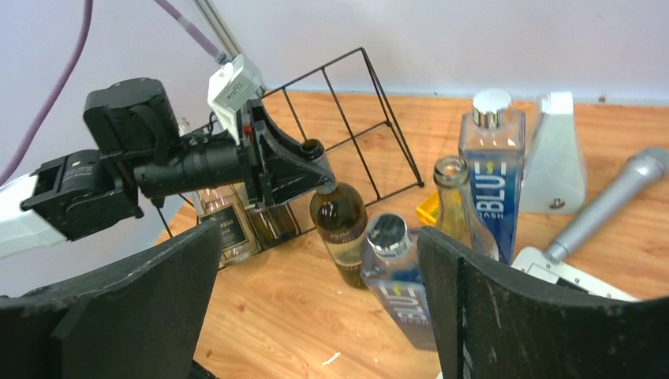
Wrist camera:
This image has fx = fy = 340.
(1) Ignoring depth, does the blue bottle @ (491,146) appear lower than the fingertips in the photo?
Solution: no
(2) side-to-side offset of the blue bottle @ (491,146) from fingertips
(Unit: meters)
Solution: right 0.160 meters
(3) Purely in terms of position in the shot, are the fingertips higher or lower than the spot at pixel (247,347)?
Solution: higher
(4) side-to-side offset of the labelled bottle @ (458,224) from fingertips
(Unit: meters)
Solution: right 0.134 meters
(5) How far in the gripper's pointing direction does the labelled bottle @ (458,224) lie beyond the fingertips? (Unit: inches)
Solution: 4.2 inches
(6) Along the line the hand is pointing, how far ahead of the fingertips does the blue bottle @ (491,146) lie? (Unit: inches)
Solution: 6.2 inches
